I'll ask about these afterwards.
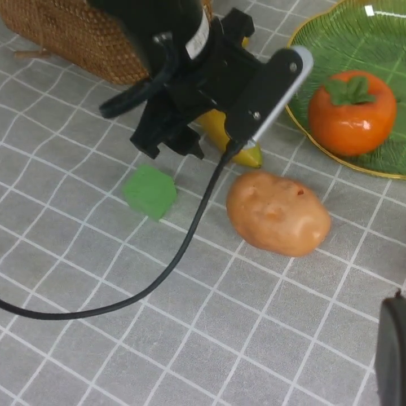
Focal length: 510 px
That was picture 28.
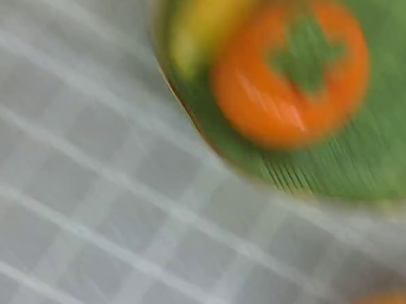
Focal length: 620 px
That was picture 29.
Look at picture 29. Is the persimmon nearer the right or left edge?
right

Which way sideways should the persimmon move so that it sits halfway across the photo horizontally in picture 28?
left

